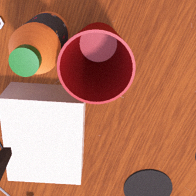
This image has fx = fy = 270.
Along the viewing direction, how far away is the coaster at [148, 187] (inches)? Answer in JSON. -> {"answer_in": 20.0}
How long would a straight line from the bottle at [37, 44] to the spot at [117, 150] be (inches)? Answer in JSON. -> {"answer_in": 10.5}
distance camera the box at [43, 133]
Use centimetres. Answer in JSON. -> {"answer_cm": 39.2}
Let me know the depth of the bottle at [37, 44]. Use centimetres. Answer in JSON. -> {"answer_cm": 27.6}
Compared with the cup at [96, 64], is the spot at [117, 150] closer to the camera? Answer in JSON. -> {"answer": false}
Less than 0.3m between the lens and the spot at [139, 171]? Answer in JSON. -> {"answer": false}
